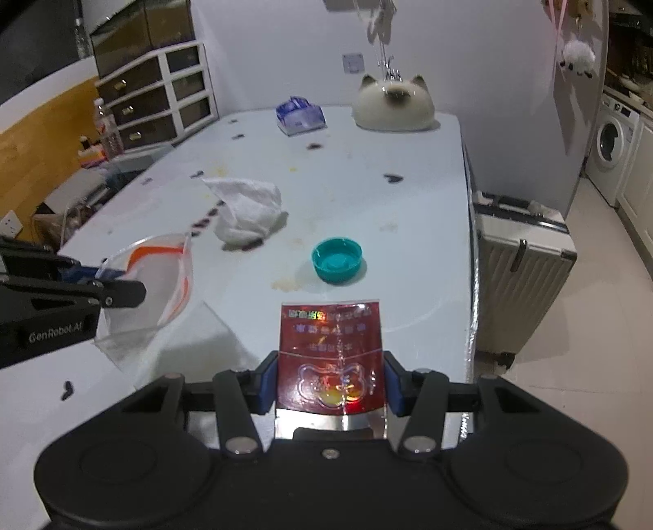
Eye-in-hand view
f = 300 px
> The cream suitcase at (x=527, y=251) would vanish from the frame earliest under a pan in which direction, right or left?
Left.
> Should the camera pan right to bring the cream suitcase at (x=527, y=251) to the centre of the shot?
Yes.
